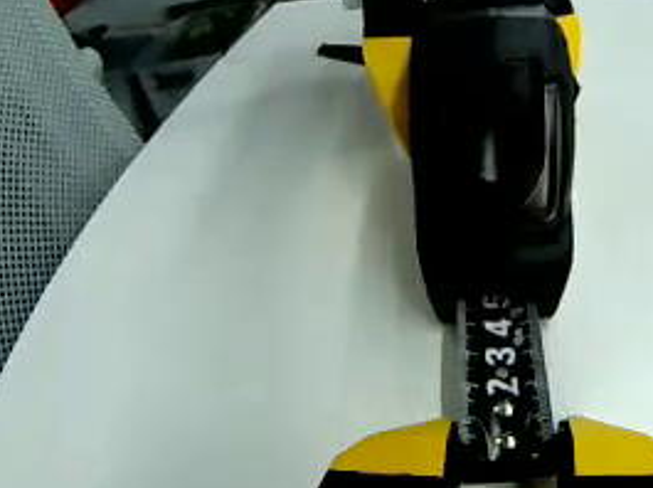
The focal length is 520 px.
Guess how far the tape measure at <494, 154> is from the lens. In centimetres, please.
13.3 centimetres

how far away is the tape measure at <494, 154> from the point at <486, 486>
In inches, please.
3.5 inches

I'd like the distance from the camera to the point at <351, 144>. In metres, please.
0.264 metres

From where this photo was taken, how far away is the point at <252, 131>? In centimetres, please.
29.0 centimetres

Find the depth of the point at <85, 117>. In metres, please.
0.282 metres

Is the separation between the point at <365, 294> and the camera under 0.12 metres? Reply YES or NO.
NO

